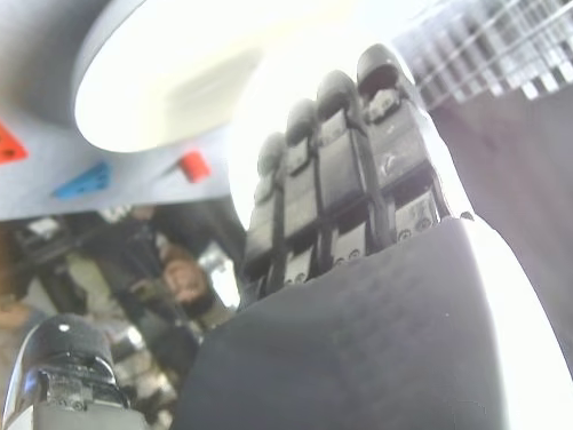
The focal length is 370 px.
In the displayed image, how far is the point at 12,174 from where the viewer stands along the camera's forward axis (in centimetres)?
25.8

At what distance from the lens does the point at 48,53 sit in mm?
178

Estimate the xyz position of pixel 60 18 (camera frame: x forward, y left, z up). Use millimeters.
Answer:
(163, 98, 85)

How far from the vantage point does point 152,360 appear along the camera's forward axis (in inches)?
77.24

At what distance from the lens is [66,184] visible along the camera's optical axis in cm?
32.6

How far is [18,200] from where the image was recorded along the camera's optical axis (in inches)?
11.87

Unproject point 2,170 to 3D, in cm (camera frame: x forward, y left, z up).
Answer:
(24.8, 18.6, 2.9)

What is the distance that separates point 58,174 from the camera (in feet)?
0.98

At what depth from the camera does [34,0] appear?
5.82 inches

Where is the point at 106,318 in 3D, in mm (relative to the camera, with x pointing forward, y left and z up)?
(1951, 928, -536)

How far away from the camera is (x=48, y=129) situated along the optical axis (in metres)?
0.24

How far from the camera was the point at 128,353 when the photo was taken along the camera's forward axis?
6.373ft
